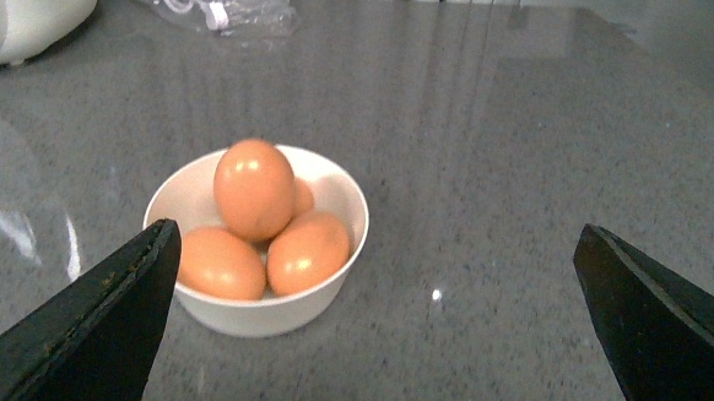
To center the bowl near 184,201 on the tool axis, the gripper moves 0.093 m left and 0.109 m down.
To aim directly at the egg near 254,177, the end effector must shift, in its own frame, down.
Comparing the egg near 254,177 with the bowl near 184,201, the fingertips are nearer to the egg.
